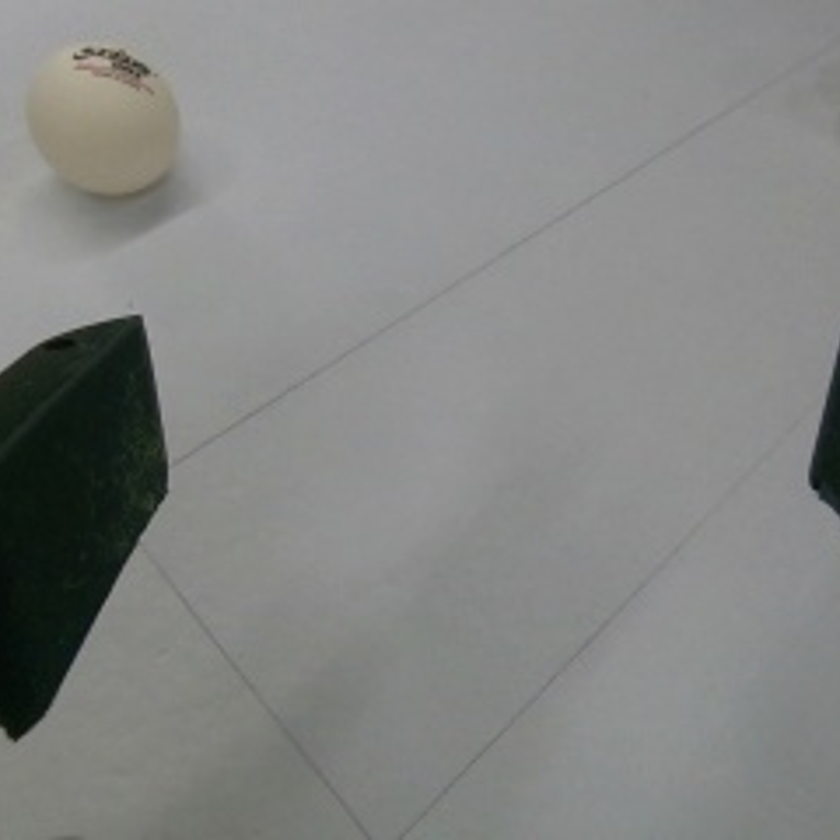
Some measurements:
will need to grip the white ball @ (103, 110), how wide is it
I need it in cm.
3.6
